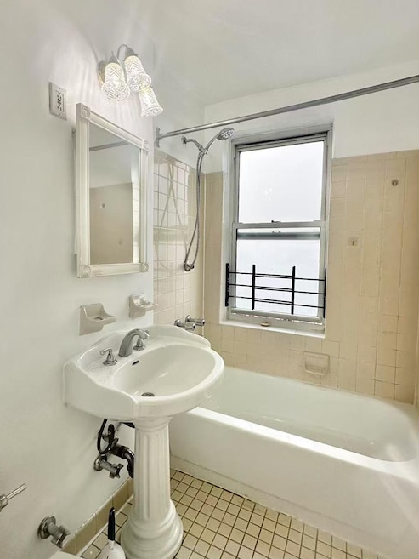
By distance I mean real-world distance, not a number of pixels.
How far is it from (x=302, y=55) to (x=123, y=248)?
1487 millimetres

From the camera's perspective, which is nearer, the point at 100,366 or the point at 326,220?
the point at 100,366

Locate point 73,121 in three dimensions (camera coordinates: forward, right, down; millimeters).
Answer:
(1008, -518, -603)

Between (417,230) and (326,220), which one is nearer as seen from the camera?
(417,230)

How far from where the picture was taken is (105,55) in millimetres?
1123

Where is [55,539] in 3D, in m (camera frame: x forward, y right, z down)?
(0.99, -0.53, 0.87)

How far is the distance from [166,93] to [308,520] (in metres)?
2.39

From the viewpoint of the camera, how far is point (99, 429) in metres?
1.26

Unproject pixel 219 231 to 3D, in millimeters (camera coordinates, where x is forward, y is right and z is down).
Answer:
(2227, 74, -392)

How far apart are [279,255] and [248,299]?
1.41ft

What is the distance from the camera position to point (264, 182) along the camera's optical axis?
2.20m

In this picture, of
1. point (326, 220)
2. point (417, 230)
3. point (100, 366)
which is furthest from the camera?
point (326, 220)

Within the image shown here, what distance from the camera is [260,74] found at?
1712 mm

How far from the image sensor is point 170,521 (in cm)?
126

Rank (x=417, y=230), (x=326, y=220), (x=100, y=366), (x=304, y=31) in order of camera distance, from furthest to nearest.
(x=326, y=220), (x=417, y=230), (x=304, y=31), (x=100, y=366)

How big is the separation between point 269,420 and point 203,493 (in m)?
0.72

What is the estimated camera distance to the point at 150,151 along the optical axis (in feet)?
4.83

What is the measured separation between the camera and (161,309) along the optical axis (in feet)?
5.83

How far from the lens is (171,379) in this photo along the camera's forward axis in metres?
1.37

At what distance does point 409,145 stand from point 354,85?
1.64 feet

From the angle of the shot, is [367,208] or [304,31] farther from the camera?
[367,208]

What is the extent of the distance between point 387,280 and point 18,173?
1.96 metres

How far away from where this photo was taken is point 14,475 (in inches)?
36.1
